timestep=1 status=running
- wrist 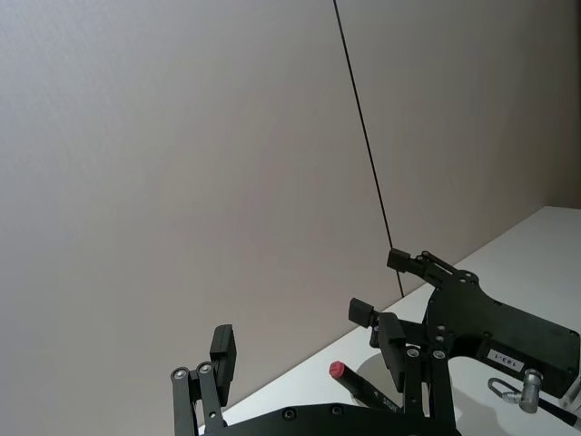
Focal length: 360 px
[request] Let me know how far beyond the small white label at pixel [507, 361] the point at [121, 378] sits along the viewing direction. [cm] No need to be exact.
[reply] 19cm
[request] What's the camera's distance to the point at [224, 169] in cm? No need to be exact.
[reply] 45cm
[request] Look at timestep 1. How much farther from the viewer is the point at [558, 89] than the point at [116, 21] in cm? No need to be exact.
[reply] 37cm
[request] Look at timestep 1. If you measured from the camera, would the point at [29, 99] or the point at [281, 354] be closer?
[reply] The point at [29, 99]
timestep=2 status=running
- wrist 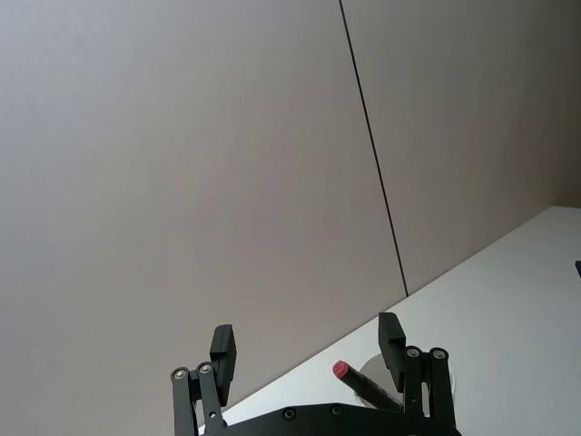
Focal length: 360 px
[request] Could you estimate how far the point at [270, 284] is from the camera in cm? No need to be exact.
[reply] 50cm
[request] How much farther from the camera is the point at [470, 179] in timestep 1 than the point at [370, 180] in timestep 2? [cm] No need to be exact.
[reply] 11cm
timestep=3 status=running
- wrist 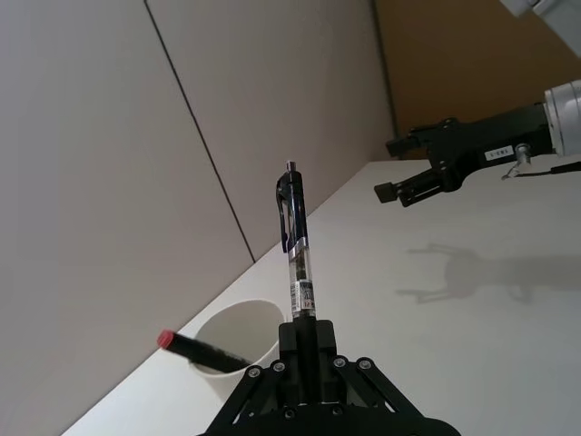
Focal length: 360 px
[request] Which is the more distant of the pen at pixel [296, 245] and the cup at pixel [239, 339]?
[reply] The cup
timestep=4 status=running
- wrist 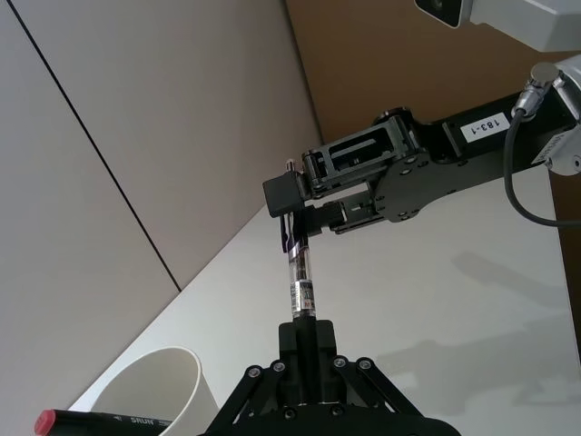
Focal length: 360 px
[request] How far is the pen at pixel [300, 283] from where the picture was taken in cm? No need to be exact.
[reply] 18cm
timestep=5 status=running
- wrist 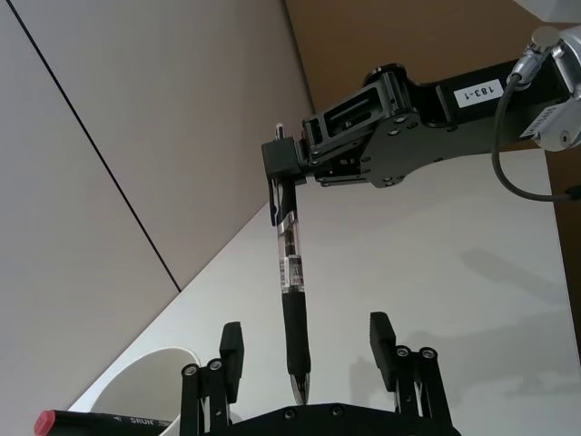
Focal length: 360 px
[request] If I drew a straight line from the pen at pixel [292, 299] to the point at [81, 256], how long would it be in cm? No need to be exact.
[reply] 38cm
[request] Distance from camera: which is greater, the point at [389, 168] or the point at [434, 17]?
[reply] The point at [434, 17]
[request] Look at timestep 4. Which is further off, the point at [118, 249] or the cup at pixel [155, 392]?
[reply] The point at [118, 249]
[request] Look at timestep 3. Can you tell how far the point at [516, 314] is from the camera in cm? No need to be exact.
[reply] 37cm
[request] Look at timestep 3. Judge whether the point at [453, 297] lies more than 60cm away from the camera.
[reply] No
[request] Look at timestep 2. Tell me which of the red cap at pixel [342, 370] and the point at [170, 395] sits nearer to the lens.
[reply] The red cap at pixel [342, 370]
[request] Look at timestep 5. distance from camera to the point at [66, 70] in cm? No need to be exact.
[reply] 43cm
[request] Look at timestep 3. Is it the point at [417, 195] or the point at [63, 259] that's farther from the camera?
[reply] The point at [63, 259]
